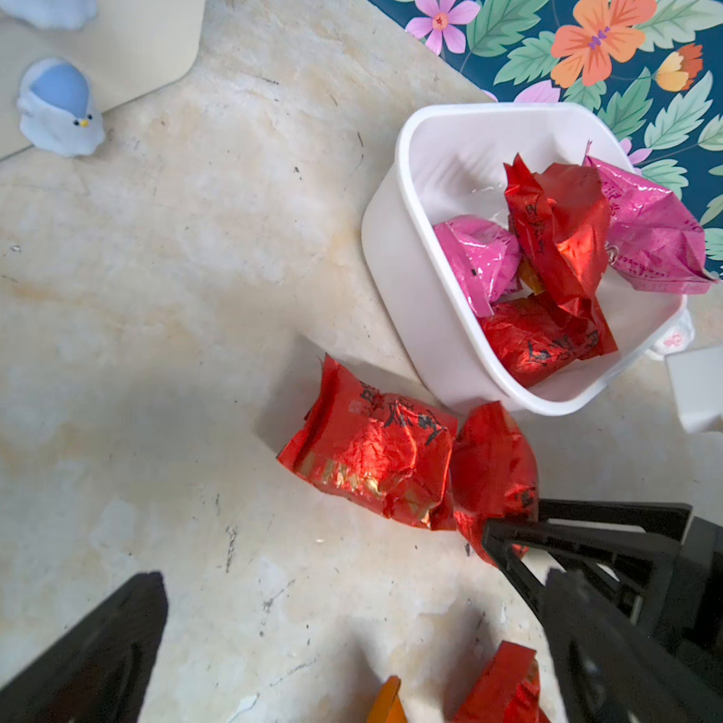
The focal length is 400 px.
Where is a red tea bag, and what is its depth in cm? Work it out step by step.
Pixel: (535, 335)
Endpoints: (531, 295), (562, 367)
Size in the image = √((562 − 531)² + (367 − 295)²) = 78 px
Physical size ≈ 4.7 cm
Depth = focal length × physical size / size in the image = 400 × 4.7 / 78 = 24.1 cm
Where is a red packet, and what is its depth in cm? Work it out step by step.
Pixel: (370, 450)
Endpoints: (307, 414), (446, 481)
Size in the image = √((446 − 307)² + (481 − 414)²) = 154 px
Physical size ≈ 6.9 cm
Depth = focal length × physical size / size in the image = 400 × 6.9 / 154 = 17.9 cm
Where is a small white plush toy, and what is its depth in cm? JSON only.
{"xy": [61, 124], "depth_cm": 15.5}
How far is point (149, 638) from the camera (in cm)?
9.0
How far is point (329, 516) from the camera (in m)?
0.194
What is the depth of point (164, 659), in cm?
14.9
